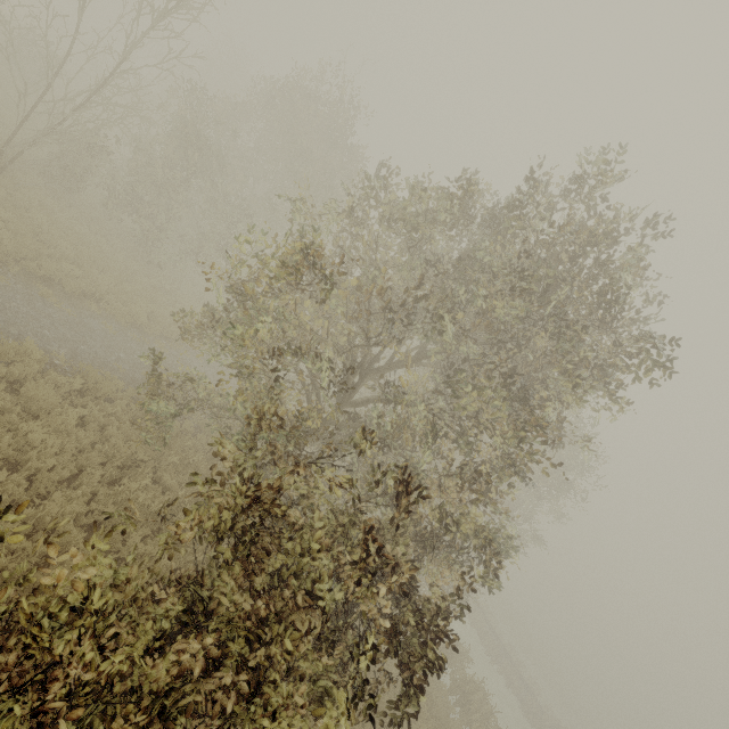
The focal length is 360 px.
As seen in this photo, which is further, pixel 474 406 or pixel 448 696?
pixel 448 696

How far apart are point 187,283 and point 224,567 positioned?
850 inches

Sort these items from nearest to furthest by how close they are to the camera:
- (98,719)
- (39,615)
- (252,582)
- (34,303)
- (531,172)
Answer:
(39,615), (98,719), (252,582), (531,172), (34,303)

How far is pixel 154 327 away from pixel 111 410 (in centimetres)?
658

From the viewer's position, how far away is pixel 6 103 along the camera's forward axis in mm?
16172

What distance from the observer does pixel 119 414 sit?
33.8 feet

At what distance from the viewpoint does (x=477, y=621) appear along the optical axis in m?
33.7

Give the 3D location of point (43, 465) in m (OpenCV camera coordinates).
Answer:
(-6.43, 2.02, 7.31)

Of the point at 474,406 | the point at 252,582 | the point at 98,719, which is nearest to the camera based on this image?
the point at 98,719

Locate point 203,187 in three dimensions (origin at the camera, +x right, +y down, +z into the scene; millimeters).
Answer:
(-8996, -9886, 20344)

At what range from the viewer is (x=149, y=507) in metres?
8.84

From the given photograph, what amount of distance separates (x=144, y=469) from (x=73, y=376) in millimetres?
3339

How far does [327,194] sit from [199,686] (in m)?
19.3

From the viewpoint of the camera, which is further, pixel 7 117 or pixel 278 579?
pixel 7 117

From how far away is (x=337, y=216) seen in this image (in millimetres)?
8531

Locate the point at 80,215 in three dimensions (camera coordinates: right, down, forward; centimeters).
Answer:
(-1246, -652, 1598)

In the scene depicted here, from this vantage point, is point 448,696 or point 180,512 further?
point 448,696

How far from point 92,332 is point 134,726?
12245 mm

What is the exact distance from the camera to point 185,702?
111 inches

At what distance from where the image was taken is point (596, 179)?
582 centimetres

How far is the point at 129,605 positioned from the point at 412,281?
338 inches
